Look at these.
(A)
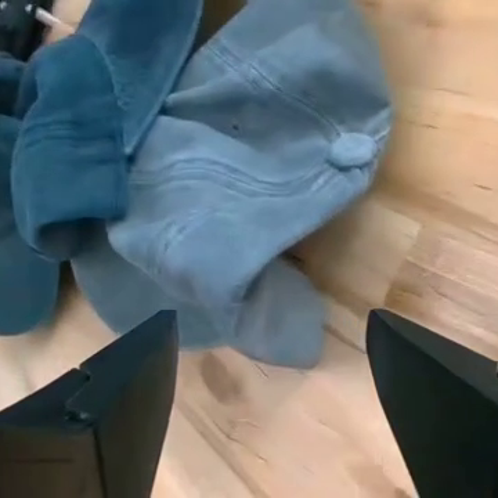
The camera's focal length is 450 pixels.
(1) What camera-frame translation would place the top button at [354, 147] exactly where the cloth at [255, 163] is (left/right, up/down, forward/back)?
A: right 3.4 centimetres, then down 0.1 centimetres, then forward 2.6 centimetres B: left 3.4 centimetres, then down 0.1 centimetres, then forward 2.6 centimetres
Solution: B
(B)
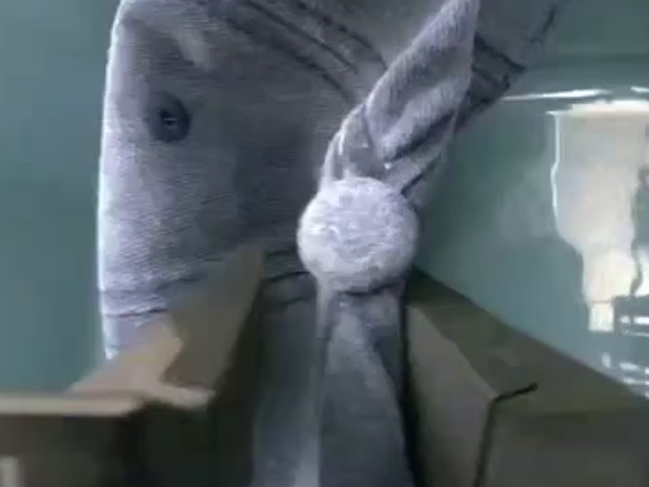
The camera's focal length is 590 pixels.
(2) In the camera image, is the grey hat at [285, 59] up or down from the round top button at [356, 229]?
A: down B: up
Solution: B
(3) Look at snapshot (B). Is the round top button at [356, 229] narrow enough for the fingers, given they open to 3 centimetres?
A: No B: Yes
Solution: B
